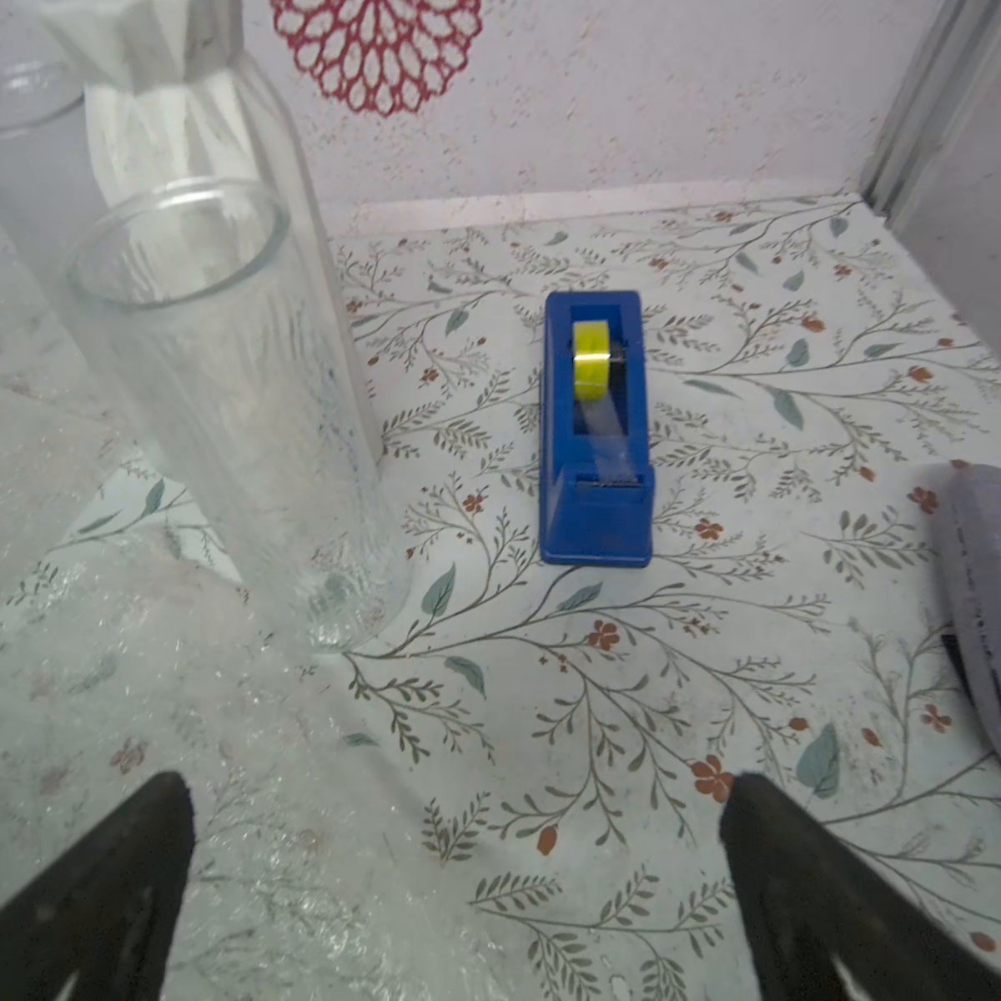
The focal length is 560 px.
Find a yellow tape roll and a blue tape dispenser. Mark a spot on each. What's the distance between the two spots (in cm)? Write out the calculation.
Yellow tape roll: at (592, 331), depth ~ 30.7 cm
Blue tape dispenser: at (597, 481), depth ~ 26.9 cm
Offset across the image ~ 7.8 cm
Depth offset = 30.7 - 26.9 = 3.8 cm
Straight-line distance = sqrt(offset across the image**2 + depth offset**2) = sqrt(7.8**2 + 3.8**2) = 8.7 cm
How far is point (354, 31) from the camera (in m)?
0.448
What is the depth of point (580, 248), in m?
0.491
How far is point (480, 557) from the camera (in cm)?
32.6
